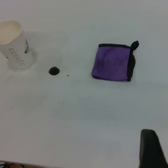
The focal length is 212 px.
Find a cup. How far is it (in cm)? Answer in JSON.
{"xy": [12, 44], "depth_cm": 52.4}
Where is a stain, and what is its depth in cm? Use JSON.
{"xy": [54, 70], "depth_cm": 60.6}
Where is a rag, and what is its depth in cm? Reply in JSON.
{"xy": [114, 61], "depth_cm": 59.5}
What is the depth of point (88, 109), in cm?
53.2
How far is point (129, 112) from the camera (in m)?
0.519
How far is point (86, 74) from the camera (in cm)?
59.1
